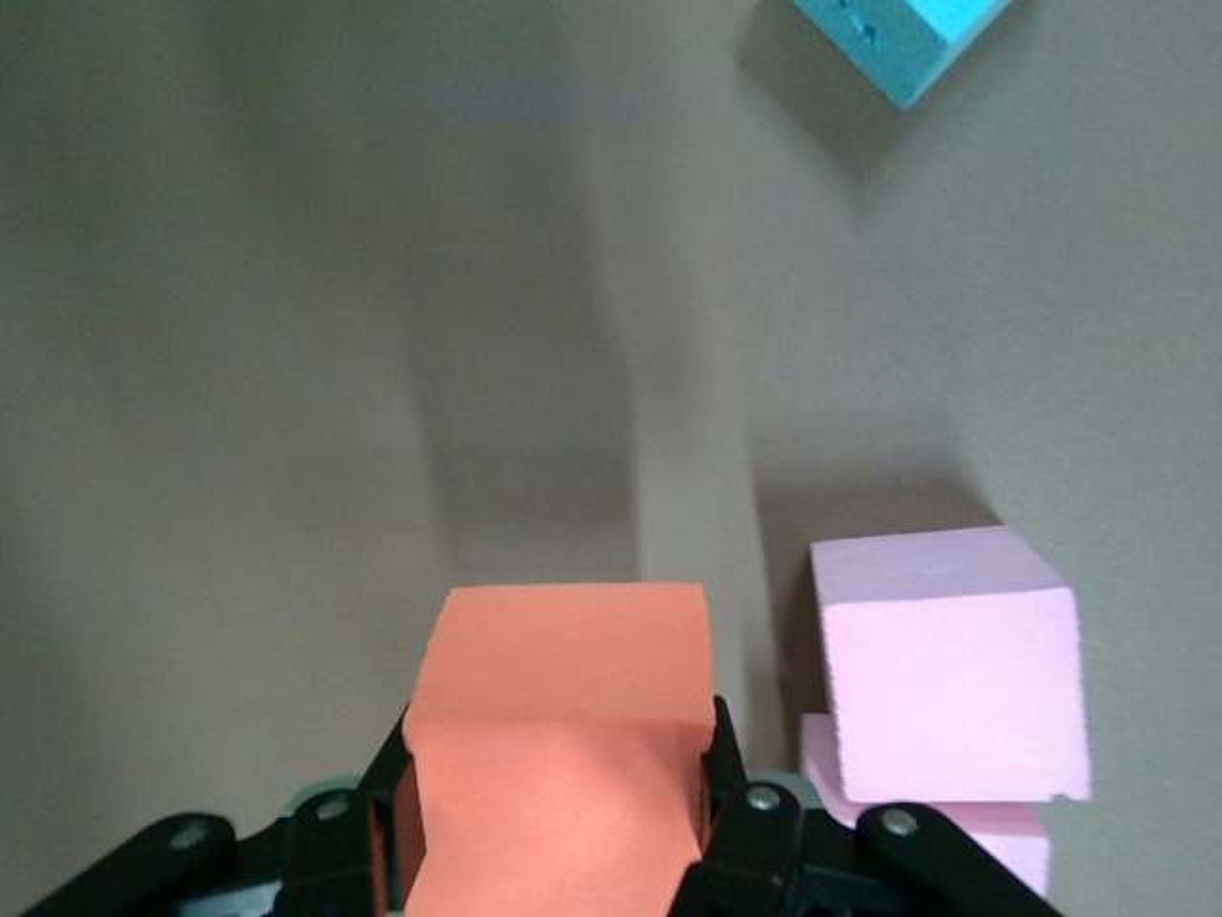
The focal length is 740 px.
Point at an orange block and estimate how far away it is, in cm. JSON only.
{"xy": [558, 725], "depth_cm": 12.9}
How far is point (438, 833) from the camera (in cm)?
13.2
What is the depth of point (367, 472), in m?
0.28
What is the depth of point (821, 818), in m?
0.12
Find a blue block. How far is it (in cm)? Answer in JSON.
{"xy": [902, 42], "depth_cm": 18.9}
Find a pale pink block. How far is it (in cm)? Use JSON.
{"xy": [948, 625], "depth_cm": 19.0}
